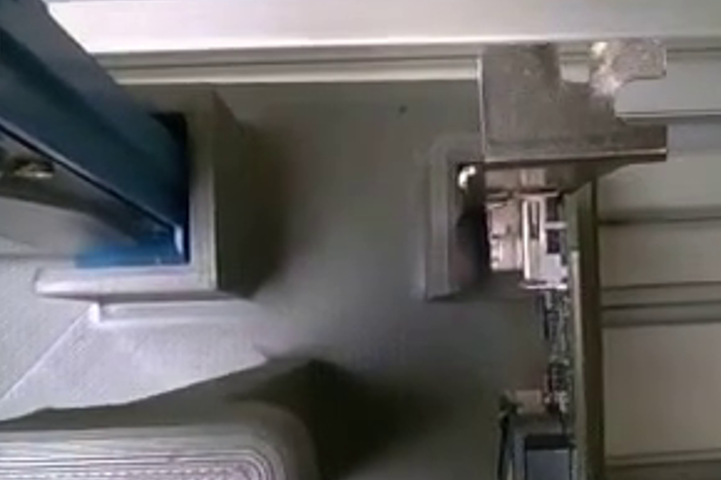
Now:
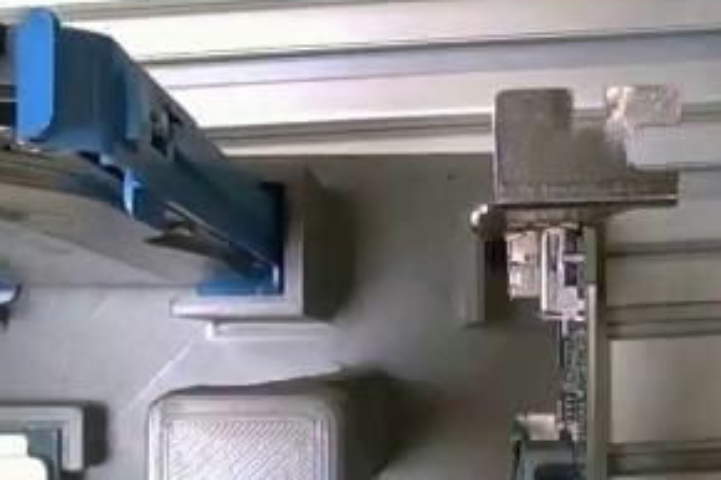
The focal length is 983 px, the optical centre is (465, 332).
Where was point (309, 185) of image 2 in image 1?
[220, 117]
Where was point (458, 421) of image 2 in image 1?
[413, 429]
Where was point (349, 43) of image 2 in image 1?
out of view
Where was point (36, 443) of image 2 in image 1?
out of view
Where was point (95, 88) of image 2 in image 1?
out of view
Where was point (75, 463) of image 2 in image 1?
out of view
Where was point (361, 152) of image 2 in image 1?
[289, 90]
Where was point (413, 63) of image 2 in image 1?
out of view
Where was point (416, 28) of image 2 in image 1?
out of view
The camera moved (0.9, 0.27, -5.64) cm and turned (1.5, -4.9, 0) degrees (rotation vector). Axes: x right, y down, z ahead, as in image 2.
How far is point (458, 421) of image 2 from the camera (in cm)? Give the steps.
In image 1: (413, 429)
Lens distortion: small
With the camera's turn undone = (413, 429) rotated by (-1.5, 4.9, 0) degrees = (497, 455)
Shift in x = 497 - 458 = 39 px
Pixels from centre = 497 - 465 = 32 px
Depth = (focal length * move right - pixels from centre * move ahead) / shift = (983 * 0.9 - 32 * (-5.64)) / 39 = (884.7 - (-180.48)) / 39 = 1065.18 / 39 = 27.3 cm
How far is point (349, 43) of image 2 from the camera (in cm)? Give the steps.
In image 1: out of view, so can't triangulate
Estimated depth: about 28.6 cm
